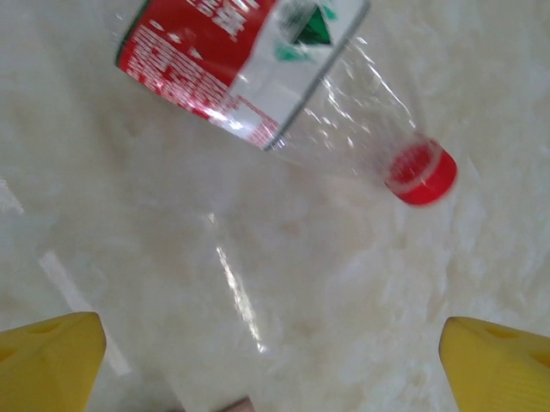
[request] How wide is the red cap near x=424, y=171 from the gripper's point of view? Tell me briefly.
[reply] Something like 30mm.
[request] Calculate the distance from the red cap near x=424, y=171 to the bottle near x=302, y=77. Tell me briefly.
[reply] 73mm
